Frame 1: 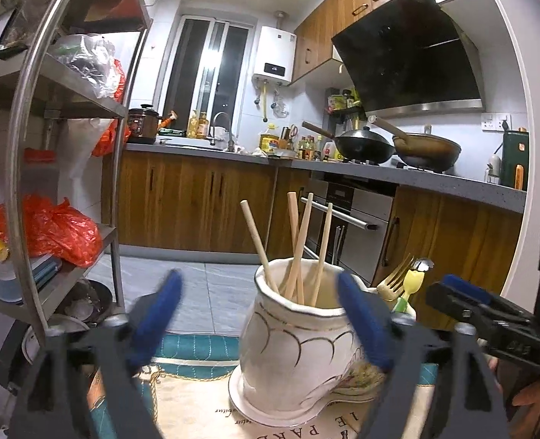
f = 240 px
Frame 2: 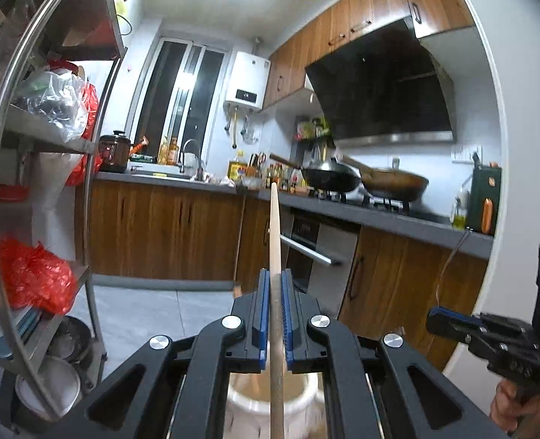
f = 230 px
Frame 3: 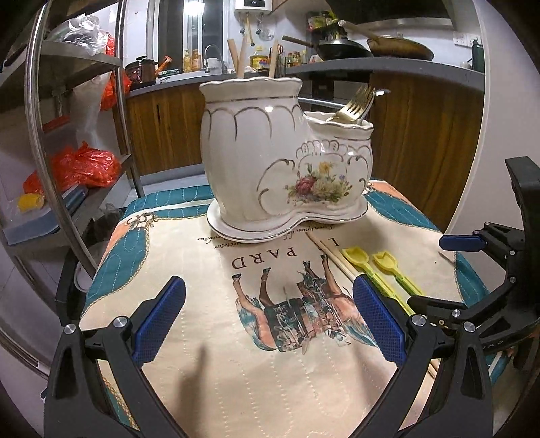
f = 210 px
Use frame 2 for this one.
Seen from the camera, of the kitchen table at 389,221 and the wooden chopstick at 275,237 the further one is the kitchen table.
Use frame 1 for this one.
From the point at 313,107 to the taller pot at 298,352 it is 207.9 centimeters.
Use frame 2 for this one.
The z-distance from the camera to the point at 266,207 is 128.6 centimeters.
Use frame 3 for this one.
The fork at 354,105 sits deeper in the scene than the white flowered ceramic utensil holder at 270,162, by 5.4 centimeters.
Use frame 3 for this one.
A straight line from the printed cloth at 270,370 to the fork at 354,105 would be 26.9 centimeters long.
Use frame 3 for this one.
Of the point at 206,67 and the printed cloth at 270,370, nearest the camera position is the printed cloth at 270,370.
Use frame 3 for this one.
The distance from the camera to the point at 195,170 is 156.3 centimeters.
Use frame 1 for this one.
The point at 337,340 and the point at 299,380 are 3.9 centimeters apart.
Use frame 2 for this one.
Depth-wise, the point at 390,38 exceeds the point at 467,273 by 37.5 centimeters.
